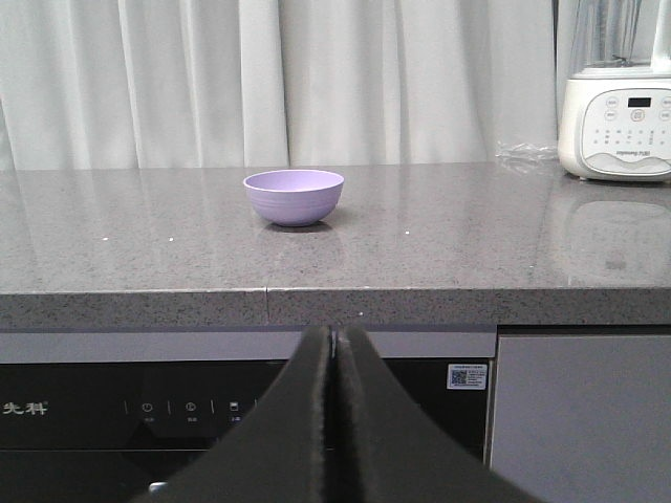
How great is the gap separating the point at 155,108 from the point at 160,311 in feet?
2.301

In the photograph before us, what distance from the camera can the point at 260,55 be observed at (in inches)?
40.91

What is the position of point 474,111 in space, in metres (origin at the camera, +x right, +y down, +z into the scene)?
(0.286, -0.258, 1.063)

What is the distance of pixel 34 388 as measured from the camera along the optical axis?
0.565 m

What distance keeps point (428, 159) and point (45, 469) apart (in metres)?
0.847

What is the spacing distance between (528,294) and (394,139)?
0.661 meters

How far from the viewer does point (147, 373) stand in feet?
1.817

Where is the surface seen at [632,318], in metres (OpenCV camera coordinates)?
(0.279, 0.075, 0.490)

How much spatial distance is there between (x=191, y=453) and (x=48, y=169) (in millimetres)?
824

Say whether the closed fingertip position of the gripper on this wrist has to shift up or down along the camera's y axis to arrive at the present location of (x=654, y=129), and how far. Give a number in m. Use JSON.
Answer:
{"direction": "up", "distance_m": 0.194}

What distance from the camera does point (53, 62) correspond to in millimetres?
1081

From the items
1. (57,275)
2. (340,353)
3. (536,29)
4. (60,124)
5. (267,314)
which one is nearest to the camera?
(340,353)

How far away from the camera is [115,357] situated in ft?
1.796

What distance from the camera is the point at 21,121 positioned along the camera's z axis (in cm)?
111.4

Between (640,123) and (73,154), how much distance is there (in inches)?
42.78

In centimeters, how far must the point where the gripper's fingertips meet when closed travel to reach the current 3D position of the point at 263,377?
45.3

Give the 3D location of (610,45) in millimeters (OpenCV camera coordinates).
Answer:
(486, -340, 920)

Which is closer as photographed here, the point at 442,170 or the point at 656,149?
the point at 656,149

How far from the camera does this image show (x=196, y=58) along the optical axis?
41.15 inches

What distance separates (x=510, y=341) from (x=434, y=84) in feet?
2.222

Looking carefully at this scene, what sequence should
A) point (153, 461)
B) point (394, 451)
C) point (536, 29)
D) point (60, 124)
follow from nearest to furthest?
point (394, 451) → point (153, 461) → point (536, 29) → point (60, 124)

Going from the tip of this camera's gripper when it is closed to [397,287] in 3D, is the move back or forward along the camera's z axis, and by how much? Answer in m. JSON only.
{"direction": "forward", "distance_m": 0.375}

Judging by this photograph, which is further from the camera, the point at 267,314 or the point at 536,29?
the point at 536,29

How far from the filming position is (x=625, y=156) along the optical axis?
81.3 centimetres

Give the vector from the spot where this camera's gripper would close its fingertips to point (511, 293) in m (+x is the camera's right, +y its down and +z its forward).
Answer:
(0.165, 0.022, 0.367)

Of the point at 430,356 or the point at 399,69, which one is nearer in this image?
the point at 430,356

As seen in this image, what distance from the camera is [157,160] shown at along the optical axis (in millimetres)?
1123
